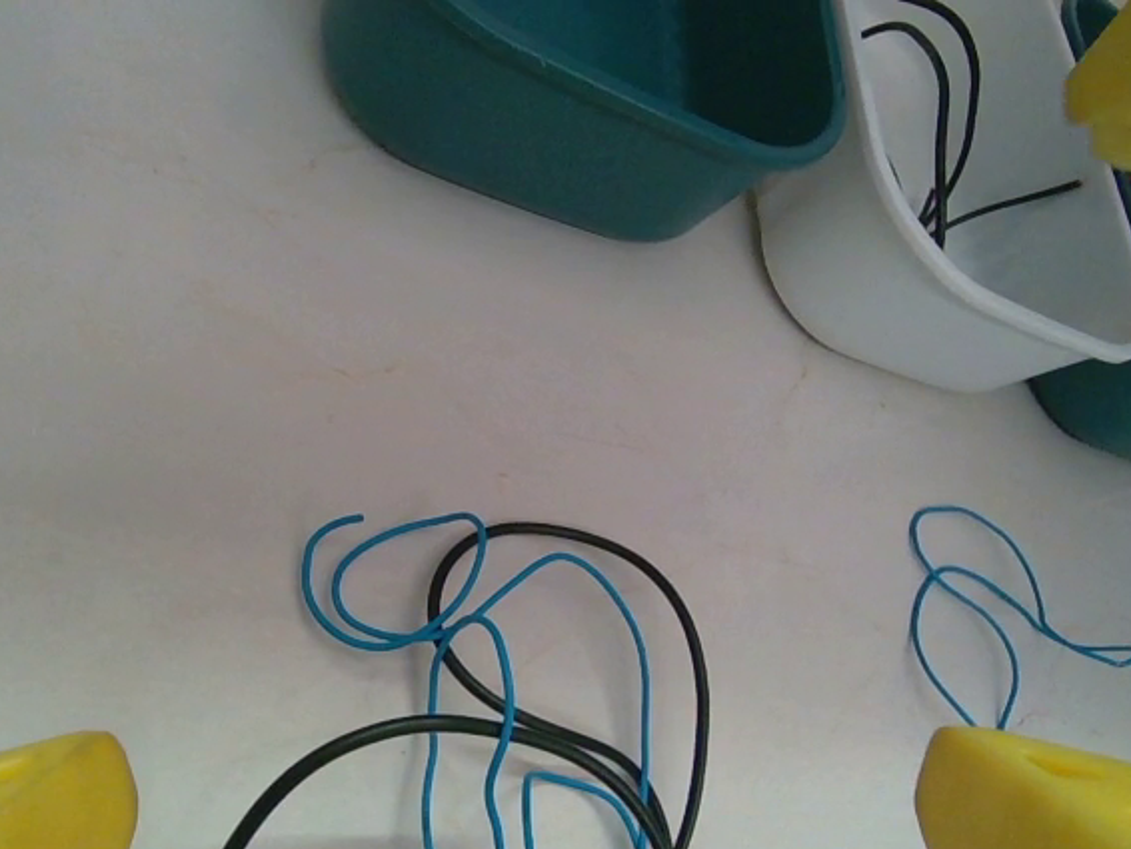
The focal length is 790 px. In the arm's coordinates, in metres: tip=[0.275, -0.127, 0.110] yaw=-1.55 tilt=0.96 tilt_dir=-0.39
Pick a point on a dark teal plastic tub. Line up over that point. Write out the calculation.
Dark teal plastic tub: at (618, 118)
Where the gripper would land: (310, 788)
Gap right in the picture ≈ 0.048 m
Gap up in the picture ≈ 0.160 m
Picture right, in the arm's axes = (cos(yaw), sin(yaw)) = (cos(-1.55), sin(-1.55)) = (0.021, -1.000)
Picture up, in the arm's axes = (-sin(yaw), cos(yaw)) = (1.000, 0.021)
Move = gap right * picture right + gap up * picture up = 0.048 * (0.021, -1.000) + 0.160 * (1.000, 0.021) = (0.161, -0.045) m
Target = tip + move = (0.275, -0.127) + (0.161, -0.045) = (0.436, -0.172) m
Length of the move = sqrt(0.161^2 + (-0.045)^2) = 0.167 m
Lined up already (within 0.02 m)? 0.167 >= 0.02, so no
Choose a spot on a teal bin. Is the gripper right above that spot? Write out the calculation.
Teal bin: at (1098, 400)
Where the gripper would land: (310, 788)
Gap right in the picture ≈ 0.327 m
Gap up in the picture ≈ 0.159 m
Picture right, in the arm's axes = (cos(yaw), sin(yaw)) = (cos(-1.55), sin(-1.55)) = (0.021, -1.000)
Picture up, in the arm's axes = (-sin(yaw), cos(yaw)) = (1.000, 0.021)
Move = gap right * picture right + gap up * picture up = 0.327 * (0.021, -1.000) + 0.159 * (1.000, 0.021) = (0.166, -0.324) m
Target = tip + move = (0.275, -0.127) + (0.166, -0.324) = (0.441, -0.451) m
Length of the move = sqrt(0.166^2 + (-0.324)^2) = 0.364 m
Lined up (within 0.02 m)? 0.364 >= 0.02, so no
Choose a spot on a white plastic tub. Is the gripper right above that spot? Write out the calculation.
White plastic tub: at (1032, 290)
Where the gripper would land: (310, 788)
Gap right in the picture ≈ 0.293 m
Gap up in the picture ≈ 0.206 m
Picture right, in the arm's axes = (cos(yaw), sin(yaw)) = (cos(-1.55), sin(-1.55)) = (0.021, -1.000)
Picture up, in the arm's axes = (-sin(yaw), cos(yaw)) = (1.000, 0.021)
Move = gap right * picture right + gap up * picture up = 0.293 * (0.021, -1.000) + 0.206 * (1.000, 0.021) = (0.212, -0.289) m
Target = tip + move = (0.275, -0.127) + (0.212, -0.289) = (0.487, -0.416) m
Length of the move = sqrt(0.212^2 + (-0.289)^2) = 0.358 m
Lined up (within 0.02 m)? 0.358 >= 0.02, so no
